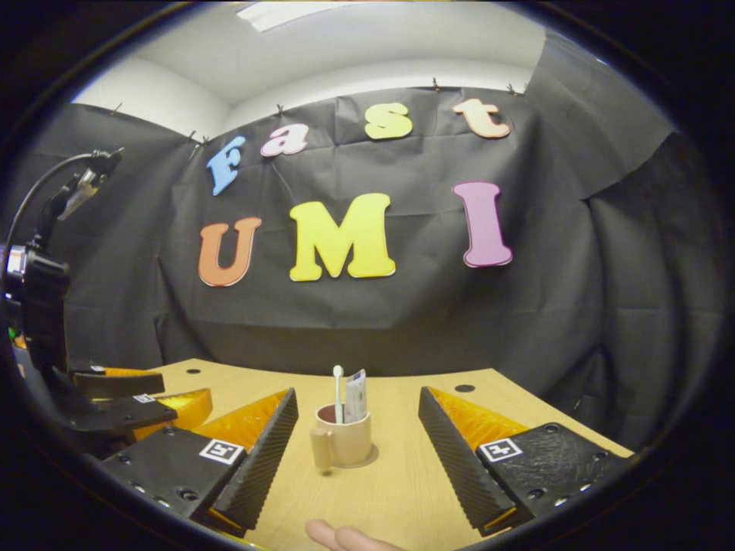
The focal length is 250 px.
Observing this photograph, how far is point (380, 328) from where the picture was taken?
735 millimetres

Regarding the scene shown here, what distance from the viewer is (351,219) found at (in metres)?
0.825

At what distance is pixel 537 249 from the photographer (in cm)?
63.2

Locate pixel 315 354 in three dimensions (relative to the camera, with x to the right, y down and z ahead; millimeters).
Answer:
(-170, 297, 759)

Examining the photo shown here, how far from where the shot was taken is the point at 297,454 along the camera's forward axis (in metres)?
0.290

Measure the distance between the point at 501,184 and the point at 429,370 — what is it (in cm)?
73.0

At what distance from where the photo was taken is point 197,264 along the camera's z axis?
2.997 ft

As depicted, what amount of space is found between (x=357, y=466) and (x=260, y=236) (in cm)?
89.6

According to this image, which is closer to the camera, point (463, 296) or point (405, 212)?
point (463, 296)

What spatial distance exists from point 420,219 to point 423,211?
0.108 ft

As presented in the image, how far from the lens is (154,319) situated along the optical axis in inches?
33.82

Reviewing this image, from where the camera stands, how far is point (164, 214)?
952mm

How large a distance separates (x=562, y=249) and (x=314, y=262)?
0.838m

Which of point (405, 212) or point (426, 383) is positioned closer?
point (426, 383)

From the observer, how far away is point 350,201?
0.842 metres

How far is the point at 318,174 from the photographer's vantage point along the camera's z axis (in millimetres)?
893

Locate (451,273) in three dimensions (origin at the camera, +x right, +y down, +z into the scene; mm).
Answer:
(249, -7, 698)

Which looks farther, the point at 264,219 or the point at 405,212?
the point at 264,219

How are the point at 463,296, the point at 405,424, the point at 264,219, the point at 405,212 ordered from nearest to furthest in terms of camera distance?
the point at 405,424
the point at 463,296
the point at 405,212
the point at 264,219

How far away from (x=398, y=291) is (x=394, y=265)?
0.093 metres

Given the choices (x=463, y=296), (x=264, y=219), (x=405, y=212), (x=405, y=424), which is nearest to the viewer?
(x=405, y=424)

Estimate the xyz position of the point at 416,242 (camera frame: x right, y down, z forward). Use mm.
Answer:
(153, -119, 753)

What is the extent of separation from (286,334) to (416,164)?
2.750 ft
